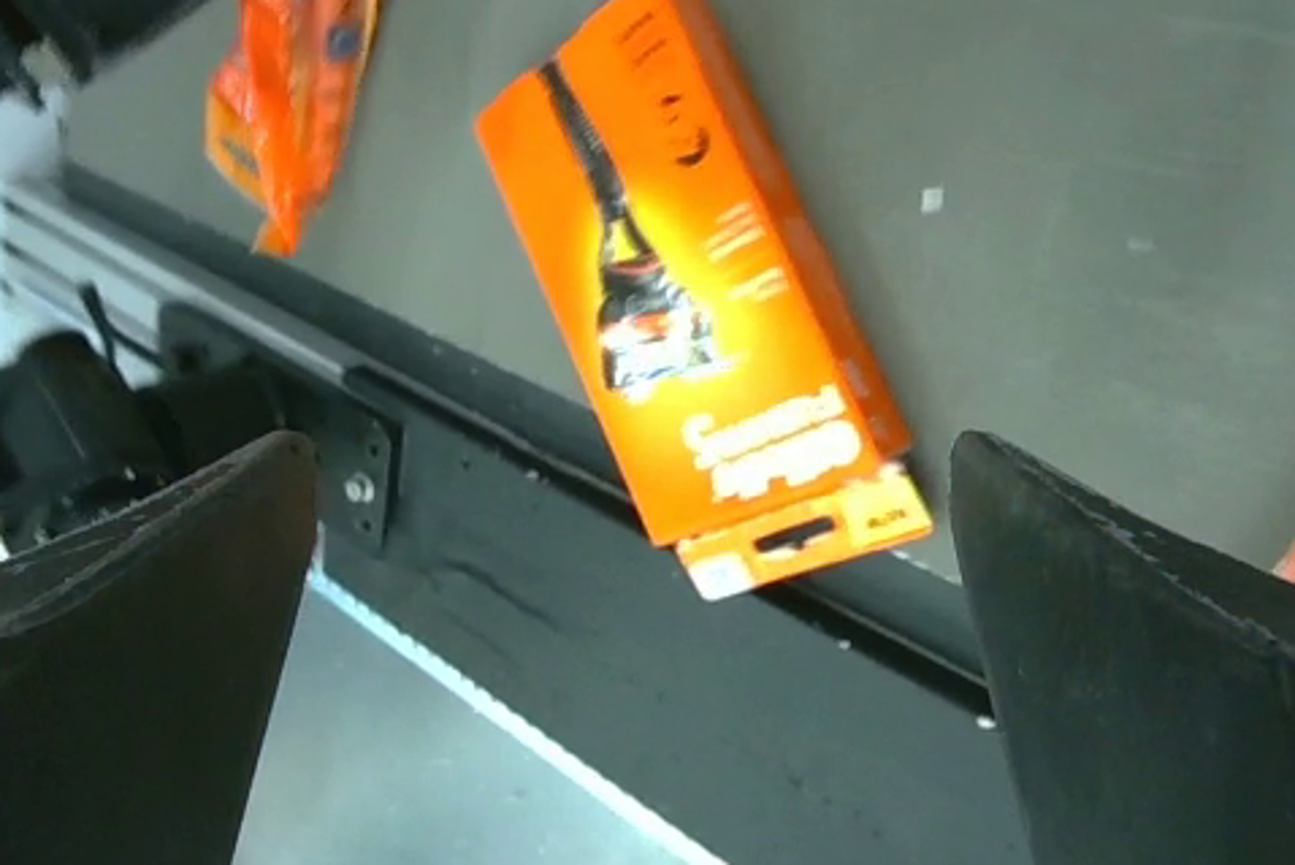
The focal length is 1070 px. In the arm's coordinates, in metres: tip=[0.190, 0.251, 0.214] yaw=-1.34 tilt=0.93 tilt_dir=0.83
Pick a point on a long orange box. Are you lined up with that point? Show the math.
Long orange box: at (757, 435)
Where the gripper would land if lowered straight down: (1052, 299)
Error right in the image ≈ -0.088 m
Error up in the image ≈ -0.052 m
Image right, in the arm's axes = (cos(yaw), sin(yaw)) = (cos(-1.34), sin(-1.34)) = (0.229, -0.973)
Image up, in the arm's axes = (-sin(yaw), cos(yaw)) = (0.973, 0.229)
Move = error right * image right + error up * image up = -0.088 * (0.229, -0.973) + (-0.052) * (0.973, 0.229) = (-0.071, 0.074) m
Goal = tip + move = (0.190, 0.251) + (-0.071, 0.074) = (0.119, 0.325) m
Distance to move = sqrt((-0.071)^2 + 0.074^2) = 0.103 m
Lined up (within 0.02 m)? 0.103 >= 0.02, so no
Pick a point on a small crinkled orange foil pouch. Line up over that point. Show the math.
Small crinkled orange foil pouch: at (283, 98)
Where the gripper would land if lowered straight down: (1052, 299)
Error right in the image ≈ -0.196 m
Error up in the image ≈ 0.056 m
Image right, in the arm's axes = (cos(yaw), sin(yaw)) = (cos(-1.34), sin(-1.34)) = (0.229, -0.973)
Image up, in the arm's axes = (-sin(yaw), cos(yaw)) = (0.973, 0.229)
Move = error right * image right + error up * image up = -0.196 * (0.229, -0.973) + 0.056 * (0.973, 0.229) = (0.010, 0.204) m
Goal = tip + move = (0.190, 0.251) + (0.010, 0.204) = (0.200, 0.455) m
Distance to move = sqrt(0.010^2 + 0.204^2) = 0.204 m
Lined up before moving (within 0.02 m)? 0.204 >= 0.02, so no
